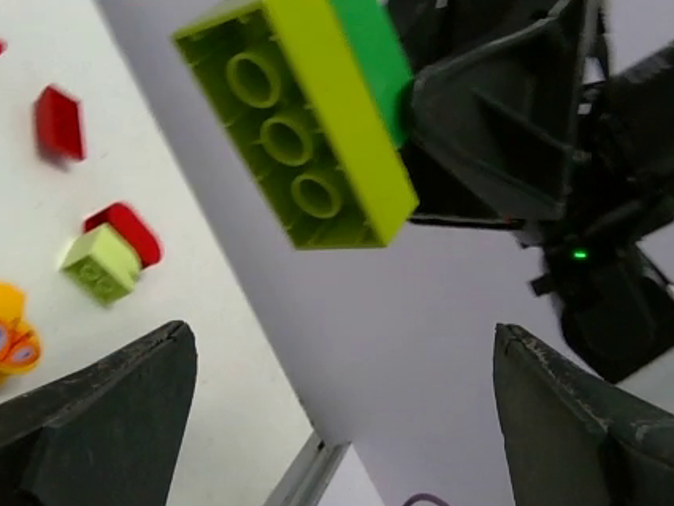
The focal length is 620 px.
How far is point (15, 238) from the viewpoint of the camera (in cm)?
46.1

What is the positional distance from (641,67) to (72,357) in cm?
41.1

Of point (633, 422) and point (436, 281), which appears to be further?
point (436, 281)

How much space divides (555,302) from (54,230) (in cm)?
38.3

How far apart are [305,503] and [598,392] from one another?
606 mm

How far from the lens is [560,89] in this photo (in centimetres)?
21.1

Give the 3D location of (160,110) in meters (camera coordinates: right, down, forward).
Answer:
(-0.215, -0.175, 0.775)

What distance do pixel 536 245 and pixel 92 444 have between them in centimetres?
27.1

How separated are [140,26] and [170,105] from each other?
0.328ft

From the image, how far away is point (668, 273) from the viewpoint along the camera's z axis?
636 millimetres

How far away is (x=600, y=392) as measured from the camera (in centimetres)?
9.6

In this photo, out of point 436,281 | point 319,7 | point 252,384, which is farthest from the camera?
point 436,281

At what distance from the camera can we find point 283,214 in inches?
6.51

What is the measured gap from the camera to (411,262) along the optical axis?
28.93 inches

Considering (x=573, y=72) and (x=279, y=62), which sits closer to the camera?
(x=279, y=62)

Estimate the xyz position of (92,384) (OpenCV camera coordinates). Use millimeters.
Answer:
(-40, 21, 102)

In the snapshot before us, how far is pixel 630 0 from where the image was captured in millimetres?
606

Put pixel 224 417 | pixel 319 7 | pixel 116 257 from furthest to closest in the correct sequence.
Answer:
1. pixel 224 417
2. pixel 116 257
3. pixel 319 7

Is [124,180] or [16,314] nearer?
[16,314]

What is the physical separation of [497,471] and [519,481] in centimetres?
69.7

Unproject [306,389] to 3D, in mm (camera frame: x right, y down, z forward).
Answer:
(-38, 175, 797)

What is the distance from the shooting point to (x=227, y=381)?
2.043 ft

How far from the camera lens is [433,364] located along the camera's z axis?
29.60 inches
